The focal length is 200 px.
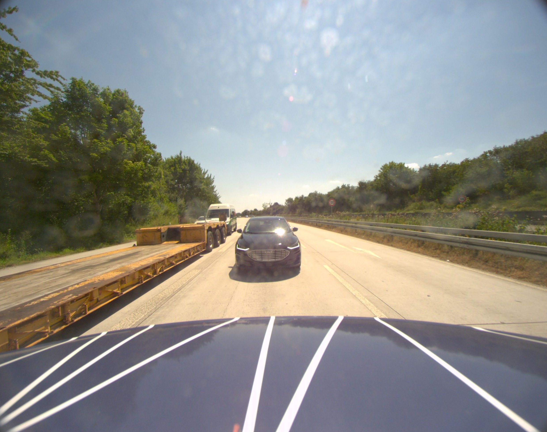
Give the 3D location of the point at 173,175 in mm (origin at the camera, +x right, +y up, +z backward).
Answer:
(-17223, 7001, -34751)

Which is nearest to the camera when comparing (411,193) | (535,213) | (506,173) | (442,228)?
(442,228)

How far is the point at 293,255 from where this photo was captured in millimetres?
5058

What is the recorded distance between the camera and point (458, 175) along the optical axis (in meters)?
24.9

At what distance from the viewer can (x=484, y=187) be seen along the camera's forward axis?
70.4ft

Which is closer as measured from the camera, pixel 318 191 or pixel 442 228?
pixel 442 228

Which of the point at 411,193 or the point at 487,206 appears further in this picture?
the point at 411,193

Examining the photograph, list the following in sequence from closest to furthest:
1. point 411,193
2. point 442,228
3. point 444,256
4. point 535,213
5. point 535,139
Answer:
point 444,256, point 442,228, point 535,213, point 535,139, point 411,193

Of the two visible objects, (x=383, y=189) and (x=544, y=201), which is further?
(x=383, y=189)

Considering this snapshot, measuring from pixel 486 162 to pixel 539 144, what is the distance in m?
3.92

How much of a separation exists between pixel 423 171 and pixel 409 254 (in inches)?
1157

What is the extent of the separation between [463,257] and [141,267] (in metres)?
9.07

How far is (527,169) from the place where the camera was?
1894 cm

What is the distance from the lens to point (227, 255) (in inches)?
332

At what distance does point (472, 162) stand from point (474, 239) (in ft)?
87.8

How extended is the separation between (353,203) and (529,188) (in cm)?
2853

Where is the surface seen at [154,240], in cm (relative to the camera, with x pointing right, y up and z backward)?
(-464, -96, -781)

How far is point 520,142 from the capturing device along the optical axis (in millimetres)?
19688

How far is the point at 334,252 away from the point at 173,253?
19.9ft

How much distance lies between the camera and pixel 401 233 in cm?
1009

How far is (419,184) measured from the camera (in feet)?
103

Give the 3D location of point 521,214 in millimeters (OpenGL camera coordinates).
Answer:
(19896, 96, -16225)

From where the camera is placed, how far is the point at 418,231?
8.03m
